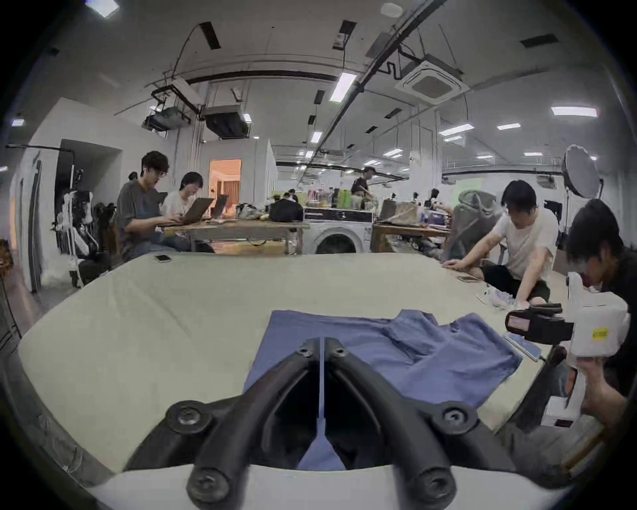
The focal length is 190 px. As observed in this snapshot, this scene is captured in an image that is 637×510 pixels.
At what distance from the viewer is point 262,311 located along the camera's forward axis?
0.499 meters

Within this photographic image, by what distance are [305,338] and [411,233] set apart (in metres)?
1.532

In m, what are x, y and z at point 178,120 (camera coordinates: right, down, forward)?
(-4.000, -3.868, 3.471)

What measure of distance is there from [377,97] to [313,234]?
6636 millimetres

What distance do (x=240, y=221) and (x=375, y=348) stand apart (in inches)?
48.26

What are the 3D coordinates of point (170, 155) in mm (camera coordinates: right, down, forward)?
(-4661, -3124, 4154)

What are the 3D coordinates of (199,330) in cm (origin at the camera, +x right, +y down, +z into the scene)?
(-28.4, 17.8, 37.1)

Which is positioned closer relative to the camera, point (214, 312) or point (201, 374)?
point (201, 374)

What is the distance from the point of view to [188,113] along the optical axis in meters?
3.643

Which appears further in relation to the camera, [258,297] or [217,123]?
[217,123]

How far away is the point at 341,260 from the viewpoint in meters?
1.085

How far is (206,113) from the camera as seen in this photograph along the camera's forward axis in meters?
3.529

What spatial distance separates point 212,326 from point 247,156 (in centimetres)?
648.7

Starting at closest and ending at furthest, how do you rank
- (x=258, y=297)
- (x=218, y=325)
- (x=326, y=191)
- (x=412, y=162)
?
(x=218, y=325) → (x=258, y=297) → (x=326, y=191) → (x=412, y=162)

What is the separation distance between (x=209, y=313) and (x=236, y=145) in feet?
21.599

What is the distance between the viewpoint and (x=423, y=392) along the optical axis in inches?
9.64

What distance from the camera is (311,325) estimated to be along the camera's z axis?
43.9cm

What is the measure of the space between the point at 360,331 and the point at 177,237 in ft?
4.862

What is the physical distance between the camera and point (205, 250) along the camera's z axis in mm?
1443

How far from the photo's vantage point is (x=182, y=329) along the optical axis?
359 millimetres

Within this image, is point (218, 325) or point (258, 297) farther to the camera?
point (258, 297)

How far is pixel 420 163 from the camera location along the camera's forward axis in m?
5.567

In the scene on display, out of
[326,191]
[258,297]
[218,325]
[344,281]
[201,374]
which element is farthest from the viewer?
[326,191]
